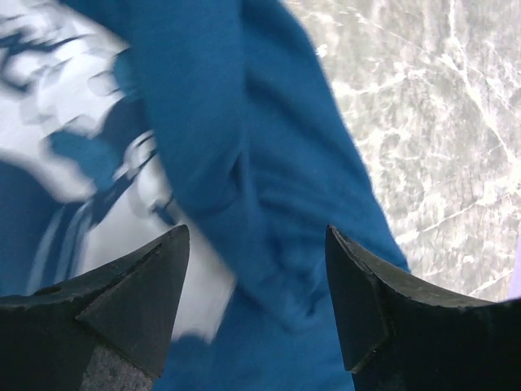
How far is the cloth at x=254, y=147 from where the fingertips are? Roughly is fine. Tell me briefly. 2 inches away.
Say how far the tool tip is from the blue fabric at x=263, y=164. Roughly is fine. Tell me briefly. Something like 2 inches.
